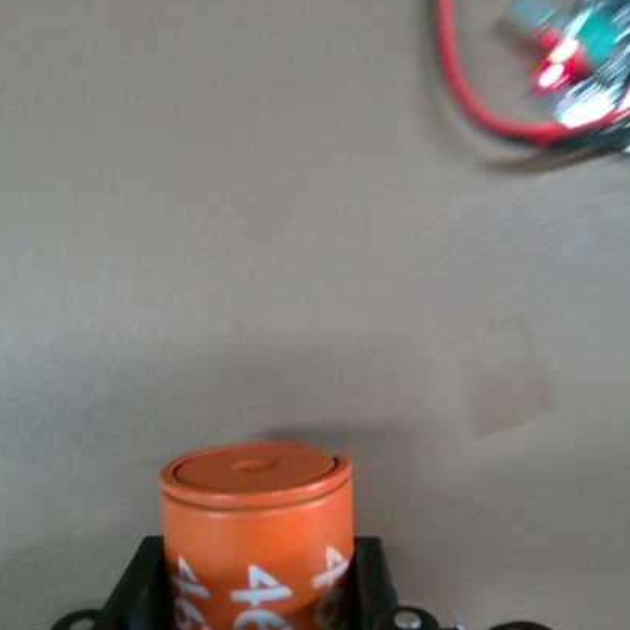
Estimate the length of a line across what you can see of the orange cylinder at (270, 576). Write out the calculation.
Physical span ≈ 3.9 cm
Opposite edges: (170, 579), (346, 574)
Apparent span = √((346 − 170)² + (579 − 574)²) = 176 px
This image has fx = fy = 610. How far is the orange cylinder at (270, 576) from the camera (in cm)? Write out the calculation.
Depth = focal length × physical span ÷ apparent span = 610 × 3.9 ÷ 176 = 13.5 cm
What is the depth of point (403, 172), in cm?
17.0
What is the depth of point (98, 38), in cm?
17.5
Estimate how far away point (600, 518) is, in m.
0.171
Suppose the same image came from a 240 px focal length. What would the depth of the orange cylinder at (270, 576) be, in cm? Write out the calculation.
Depth = focal length × physical span ÷ apparent span = 240 × 3.9 ÷ 176 = 5.3 cm
